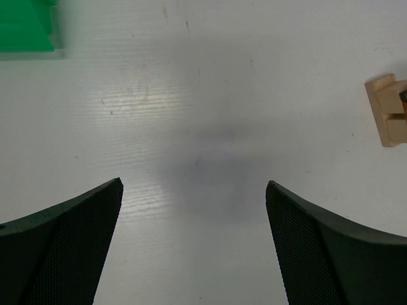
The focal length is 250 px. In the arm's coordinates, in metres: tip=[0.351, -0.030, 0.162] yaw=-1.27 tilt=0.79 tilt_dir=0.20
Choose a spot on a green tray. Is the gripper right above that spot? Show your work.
Green tray: pixel (25, 25)
Where the gripper would land: (185, 156)
Error right in the picture ≈ -0.147 m
Error up in the picture ≈ 0.126 m
Picture right, in the arm's axes = (cos(yaw), sin(yaw)) = (cos(-1.27), sin(-1.27)) = (0.296, -0.955)
Picture up, in the arm's axes = (-sin(yaw), cos(yaw)) = (0.955, 0.296)
Move = error right × picture right + error up × picture up = -0.147 × (0.296, -0.955) + 0.126 × (0.955, 0.296) = (0.077, 0.178) m
New position = tip + move = (0.351, -0.030) + (0.077, 0.178) = (0.428, 0.148) m
Length of the move = √(0.077² + 0.178²) = 0.194 m
Lined up (within 0.02 m)? 0.194 ≥ 0.02, so no
